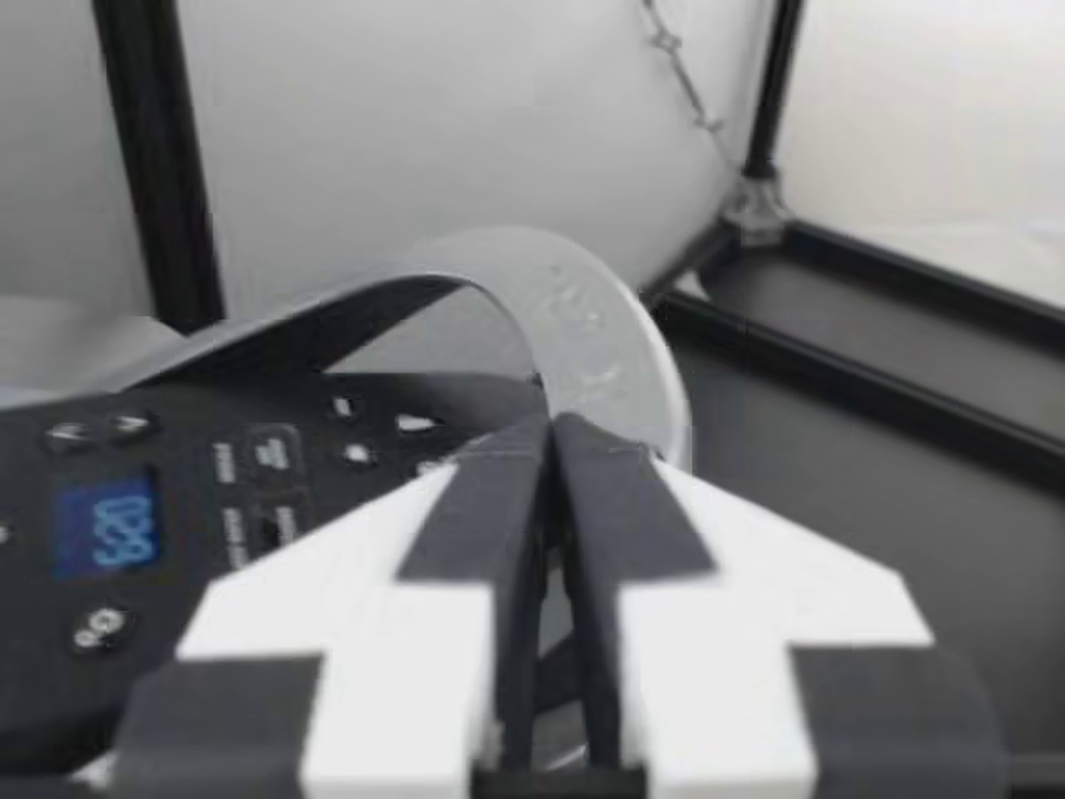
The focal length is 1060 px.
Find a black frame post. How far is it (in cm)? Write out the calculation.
Pixel: (138, 29)
Opposite edges: (126, 169), (198, 155)
Apparent size = √((198 - 126)² + (169 - 155)²) = 73 px
Physical size ≈ 2.5 cm
Distance = focal length × physical size / apparent size = 1060 × 2.5 / 73 = 36.3 cm
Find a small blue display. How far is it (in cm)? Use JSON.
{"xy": [105, 520], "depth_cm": 19.1}
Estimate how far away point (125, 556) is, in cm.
18.5
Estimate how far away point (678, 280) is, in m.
0.796
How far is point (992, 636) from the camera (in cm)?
57.6
